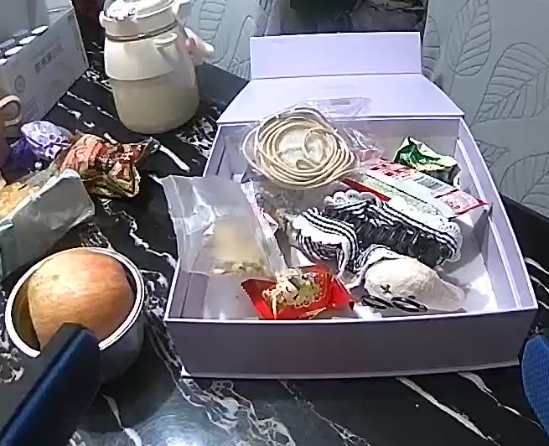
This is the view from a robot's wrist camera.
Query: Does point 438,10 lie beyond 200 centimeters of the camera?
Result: no
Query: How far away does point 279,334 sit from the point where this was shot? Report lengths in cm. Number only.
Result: 29.1
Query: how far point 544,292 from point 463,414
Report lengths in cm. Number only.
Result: 12.5
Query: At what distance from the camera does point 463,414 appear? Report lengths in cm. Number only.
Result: 28.8
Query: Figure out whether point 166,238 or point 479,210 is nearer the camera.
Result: point 479,210
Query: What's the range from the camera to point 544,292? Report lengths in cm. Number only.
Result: 34.8
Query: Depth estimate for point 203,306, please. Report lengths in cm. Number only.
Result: 36.6
